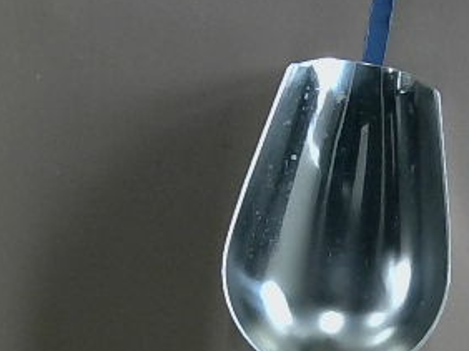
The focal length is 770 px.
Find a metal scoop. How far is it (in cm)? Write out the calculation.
Position in the image: (338, 245)
Edges: (240, 331), (431, 331)
Apparent span = 431 − 240 = 191 px
Real span ≈ 8.3 cm
Depth = focal length × real span ÷ apparent span = 770 × 8.3 ÷ 191 = 33.5 cm
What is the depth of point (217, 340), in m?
0.377
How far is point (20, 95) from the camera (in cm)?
37.1
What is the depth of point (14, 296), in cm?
37.6
